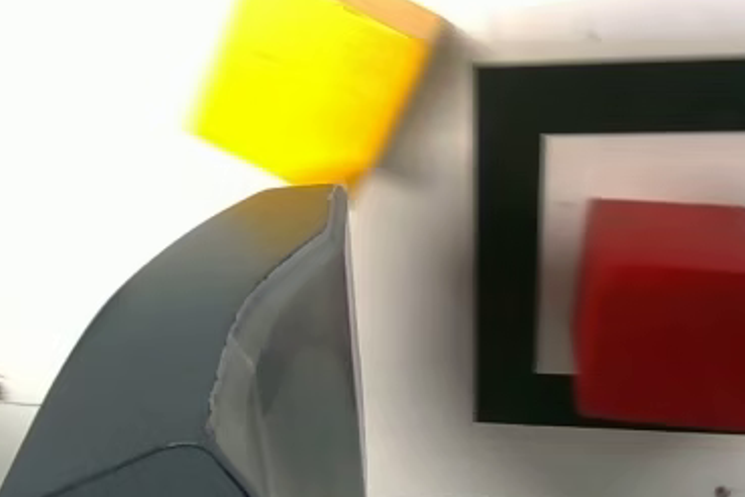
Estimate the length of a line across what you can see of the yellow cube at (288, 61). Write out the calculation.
Actual size ≈ 4.1 cm
Edges: (224, 29), (401, 118)
Size in the image = √((401 − 224)² + (118 − 29)²) = 198 px
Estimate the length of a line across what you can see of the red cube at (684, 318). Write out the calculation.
Actual size ≈ 5.4 cm
Edges: (676, 425), (694, 205)
Size in the image = √((694 − 676)² + (425 − 205)²) = 221 px
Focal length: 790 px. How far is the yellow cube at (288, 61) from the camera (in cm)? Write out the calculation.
Depth = focal length × actual size ÷ size in the image = 790 × 4.1 ÷ 198 = 16.4 cm
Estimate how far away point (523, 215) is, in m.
0.208
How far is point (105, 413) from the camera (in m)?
0.080
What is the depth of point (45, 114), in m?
0.222
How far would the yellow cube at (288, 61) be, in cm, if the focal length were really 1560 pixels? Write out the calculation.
Depth = focal length × actual size ÷ size in the image = 1560 × 4.1 ÷ 198 = 32.3 cm
